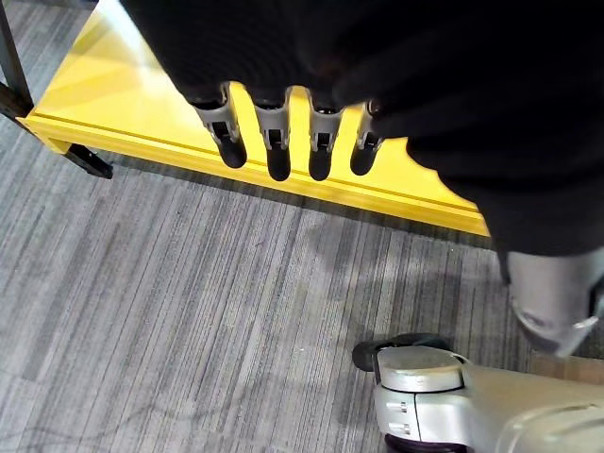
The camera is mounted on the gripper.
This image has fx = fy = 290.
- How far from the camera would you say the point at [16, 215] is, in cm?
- 65.5 cm
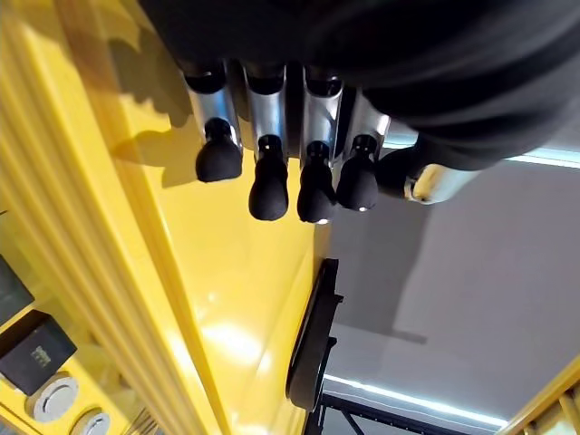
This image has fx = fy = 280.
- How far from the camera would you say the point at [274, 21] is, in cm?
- 5.1 cm
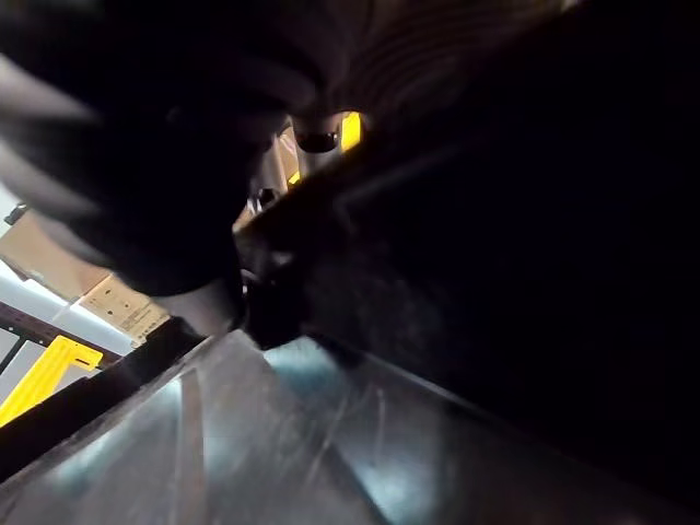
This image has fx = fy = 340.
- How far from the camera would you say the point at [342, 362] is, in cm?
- 11.8 cm
